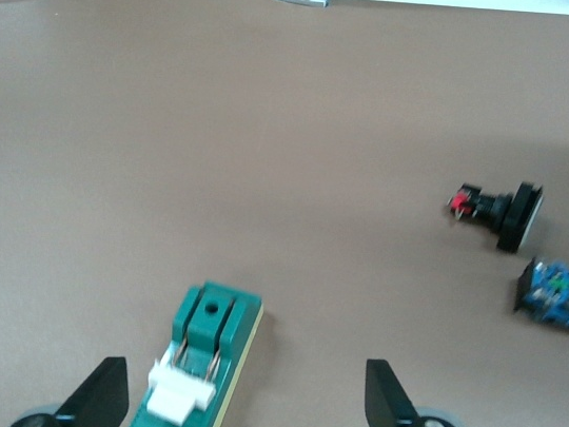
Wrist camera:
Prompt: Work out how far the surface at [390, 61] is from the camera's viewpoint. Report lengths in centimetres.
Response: about 51.2 cm

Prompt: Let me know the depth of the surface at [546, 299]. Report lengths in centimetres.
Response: about 27.6 cm

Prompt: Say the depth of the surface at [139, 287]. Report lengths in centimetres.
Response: about 31.6 cm

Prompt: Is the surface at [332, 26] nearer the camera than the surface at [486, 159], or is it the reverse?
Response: the surface at [486, 159]

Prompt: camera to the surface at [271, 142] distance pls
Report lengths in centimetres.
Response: about 42.1 cm

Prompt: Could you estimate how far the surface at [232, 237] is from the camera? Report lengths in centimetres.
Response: about 34.6 cm

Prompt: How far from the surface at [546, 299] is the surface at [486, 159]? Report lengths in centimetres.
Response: about 16.8 cm

